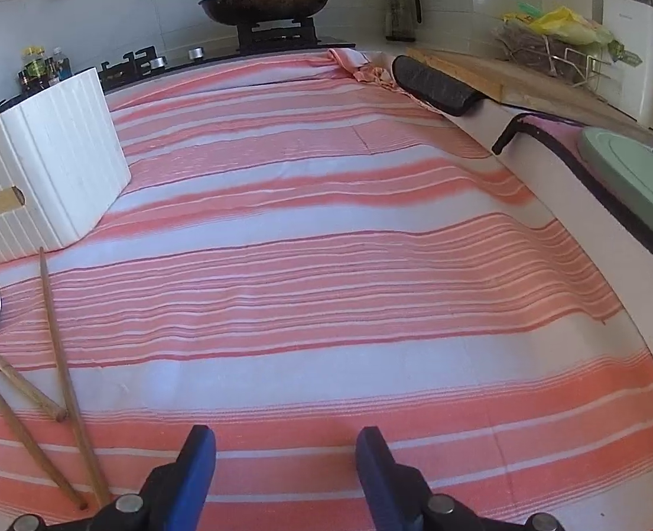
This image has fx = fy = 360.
camera depth of the gas stove at 275,35 - 29.7 in
the surface at 384,449 camera range - 3.7 in
the surface at 439,382 depth estimate - 5.4 in
